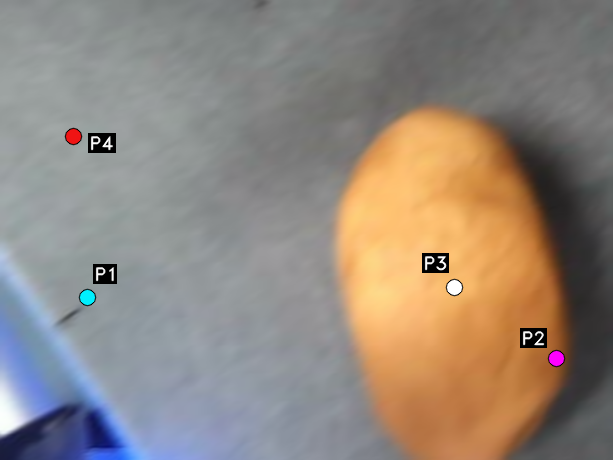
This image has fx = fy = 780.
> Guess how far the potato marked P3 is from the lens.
7.2 inches
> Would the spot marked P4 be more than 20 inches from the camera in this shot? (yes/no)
no
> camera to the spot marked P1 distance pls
9.9 inches
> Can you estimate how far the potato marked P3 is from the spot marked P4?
5.6 inches
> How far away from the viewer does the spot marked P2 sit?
7.2 inches
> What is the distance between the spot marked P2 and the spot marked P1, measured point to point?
5.7 inches
